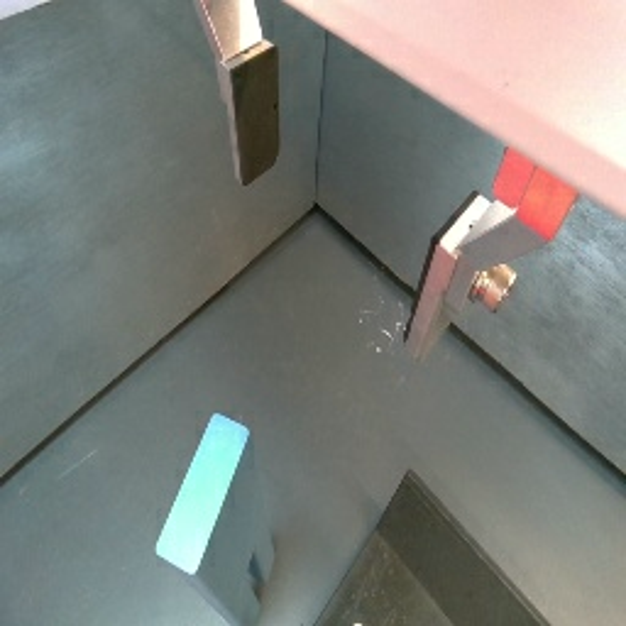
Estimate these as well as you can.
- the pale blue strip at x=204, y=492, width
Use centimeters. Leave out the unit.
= 1.5
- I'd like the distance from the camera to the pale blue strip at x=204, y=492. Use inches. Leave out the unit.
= 5.1
